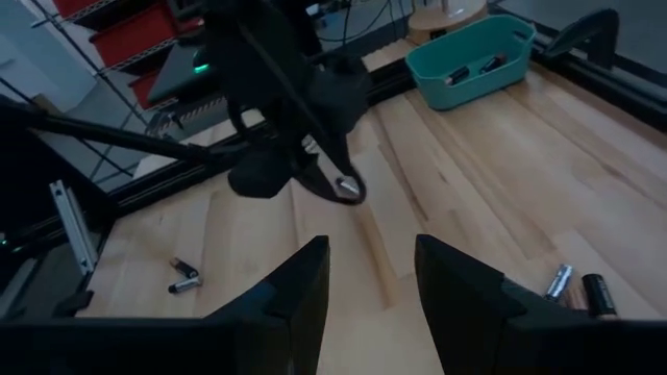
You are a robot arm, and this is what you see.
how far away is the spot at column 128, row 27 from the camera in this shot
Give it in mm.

around 2137 mm

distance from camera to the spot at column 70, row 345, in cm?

around 3.7 cm

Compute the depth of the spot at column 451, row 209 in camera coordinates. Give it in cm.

around 35.5 cm

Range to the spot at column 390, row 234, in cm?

around 36.1 cm

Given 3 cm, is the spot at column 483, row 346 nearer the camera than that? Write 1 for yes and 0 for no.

0

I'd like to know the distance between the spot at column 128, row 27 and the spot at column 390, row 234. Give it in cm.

around 249.5 cm

